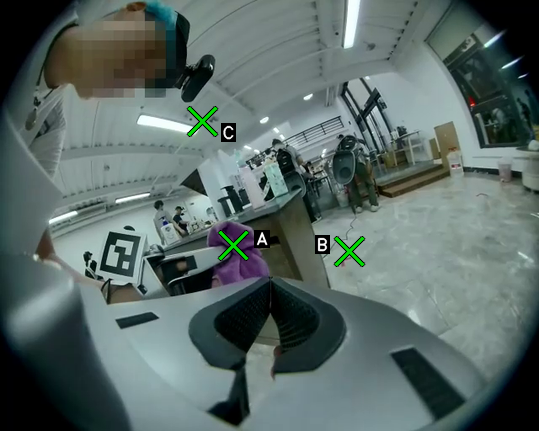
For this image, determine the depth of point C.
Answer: 7.2 feet
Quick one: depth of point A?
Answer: 0.7 feet
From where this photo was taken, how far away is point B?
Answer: 3.5 feet
